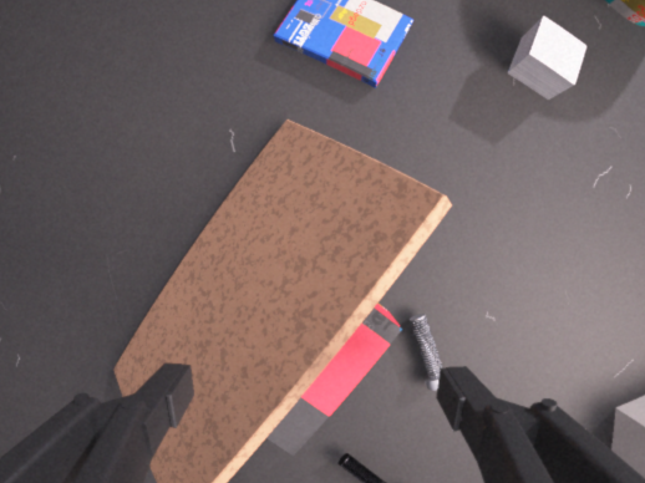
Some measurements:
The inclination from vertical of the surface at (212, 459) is 47 deg.
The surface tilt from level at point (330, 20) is 0 deg.
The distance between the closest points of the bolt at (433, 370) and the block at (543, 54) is 13.0 cm.
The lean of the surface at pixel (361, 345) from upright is 90 deg.
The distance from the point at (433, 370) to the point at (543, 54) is 15.8 cm.
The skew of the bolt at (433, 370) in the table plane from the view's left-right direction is 69 deg.
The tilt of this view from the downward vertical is 1 deg.
